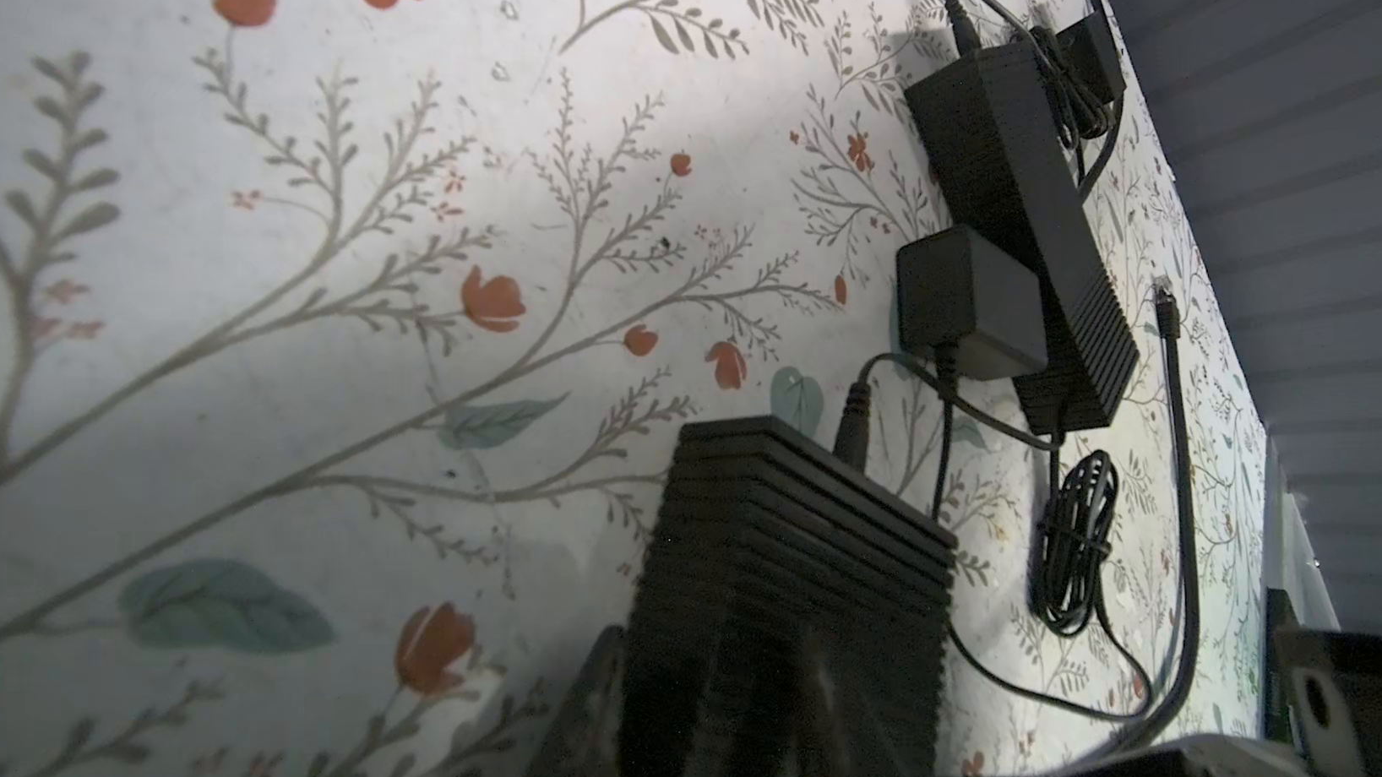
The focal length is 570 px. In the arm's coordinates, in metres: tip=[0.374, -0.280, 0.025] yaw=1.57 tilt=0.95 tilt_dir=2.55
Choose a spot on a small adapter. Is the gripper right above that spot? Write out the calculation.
Small adapter: pixel (965, 295)
Going straight down, the gripper lands at: (704, 664)
Gap right in the picture ≈ 0.096 m
Gap up in the picture ≈ 0.080 m
Picture right, in the arm's axes = (cos(yaw), sin(yaw)) = (cos(1.57), sin(1.57)) = (0.001, 1.000)
Picture up, in the arm's axes = (-sin(yaw), cos(yaw)) = (-1.000, 0.001)
Move = gap right * picture right + gap up * picture up = 0.096 * (0.001, 1.000) + 0.080 * (-1.000, 0.001) = (-0.080, 0.096) m
New position = tip + move = (0.374, -0.280) + (-0.080, 0.096) = (0.294, -0.184) m
Length of the move = sqrt((-0.080)^2 + 0.096^2) = 0.125 m
Lined up (within 0.02 m)? 0.125 >= 0.02, so no
